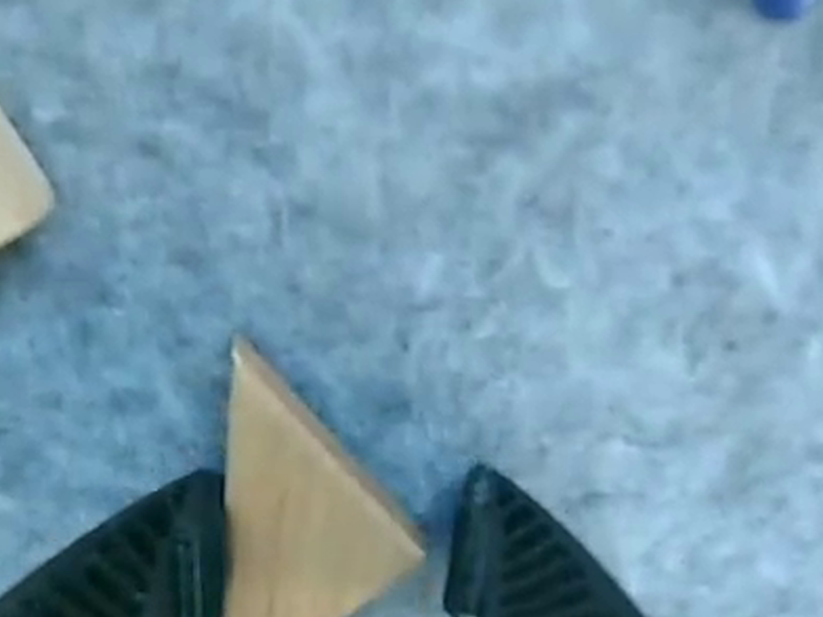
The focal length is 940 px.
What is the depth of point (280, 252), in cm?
10.5
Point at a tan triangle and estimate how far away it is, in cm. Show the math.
Location: (301, 534)
Edge pixels: (228, 516), (414, 526)
Size in pixels = √((414 - 228)² + (526 - 516)²) = 186 px
Physical size ≈ 2.2 cm
Distance from the camera = focal length · physical size / size in pixels = 940 · 2.2 / 186 = 11.1 cm
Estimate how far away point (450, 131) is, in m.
0.10
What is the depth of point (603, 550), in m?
0.12
